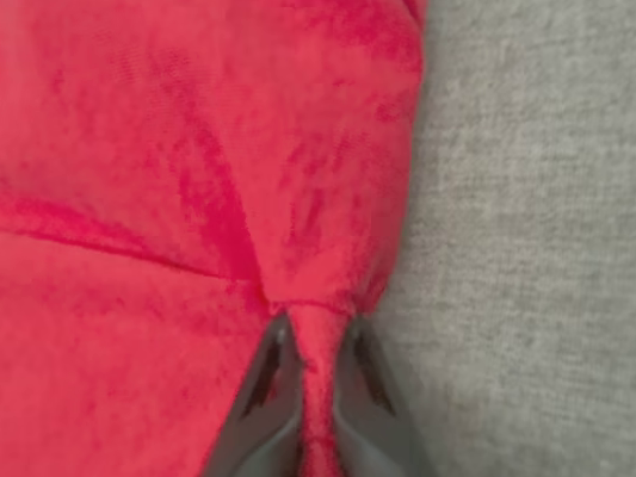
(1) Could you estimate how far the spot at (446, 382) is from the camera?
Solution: 95 millimeters
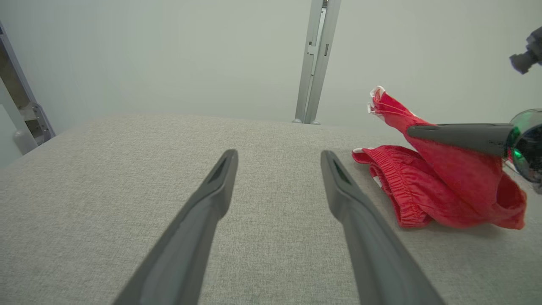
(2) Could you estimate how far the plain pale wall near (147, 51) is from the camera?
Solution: 664 millimeters
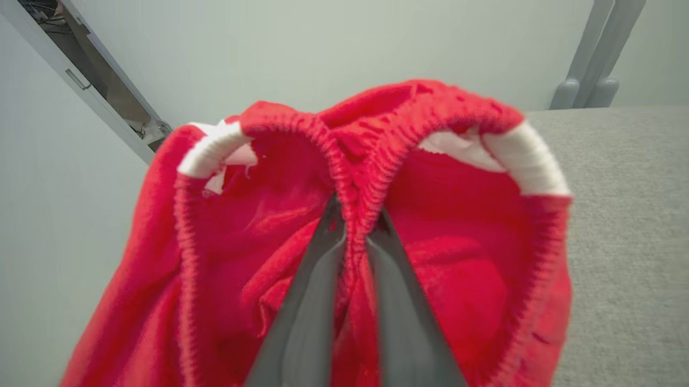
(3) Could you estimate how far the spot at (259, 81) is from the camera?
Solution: 620 millimeters
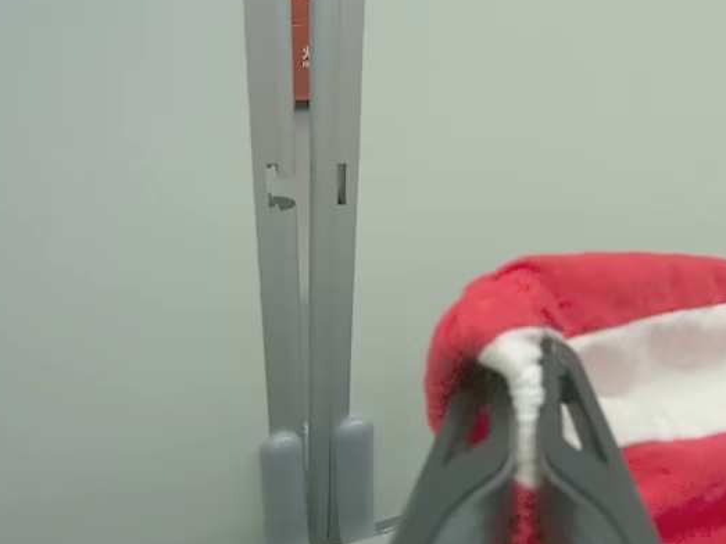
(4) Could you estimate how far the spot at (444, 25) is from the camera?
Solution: 545 millimeters
